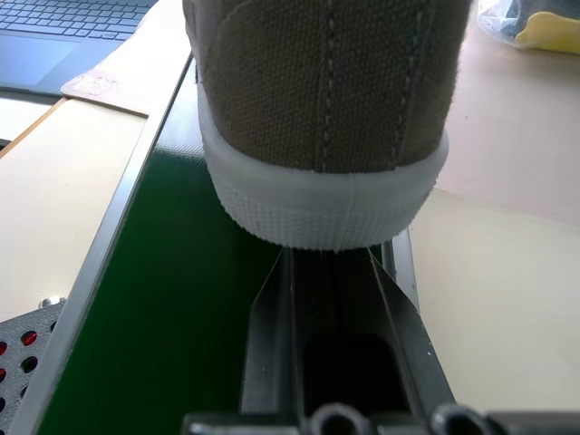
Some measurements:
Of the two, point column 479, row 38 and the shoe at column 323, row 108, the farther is point column 479, row 38.
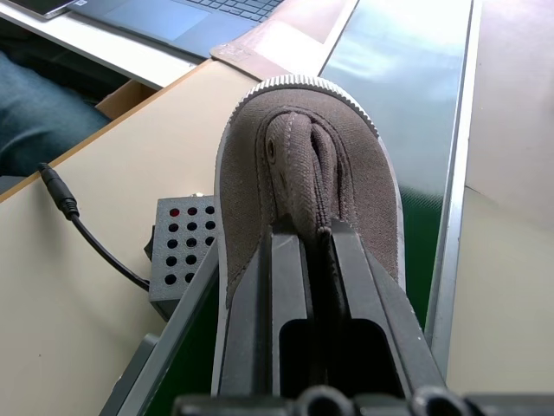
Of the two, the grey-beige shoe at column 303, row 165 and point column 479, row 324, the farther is point column 479, row 324.
